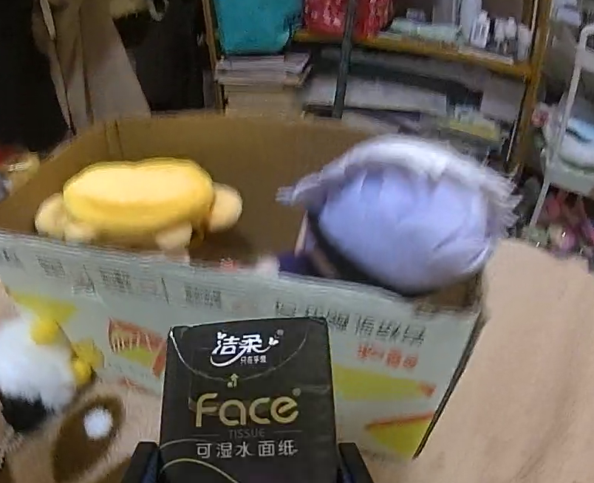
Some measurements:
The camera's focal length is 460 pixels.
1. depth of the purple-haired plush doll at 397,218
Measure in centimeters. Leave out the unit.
13.1
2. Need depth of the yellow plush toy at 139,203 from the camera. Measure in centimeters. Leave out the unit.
22.9
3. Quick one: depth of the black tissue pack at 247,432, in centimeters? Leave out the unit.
9.8
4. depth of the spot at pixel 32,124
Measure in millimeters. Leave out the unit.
877
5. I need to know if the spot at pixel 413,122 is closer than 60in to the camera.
Yes
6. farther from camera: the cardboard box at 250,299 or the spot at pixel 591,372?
spot at pixel 591,372
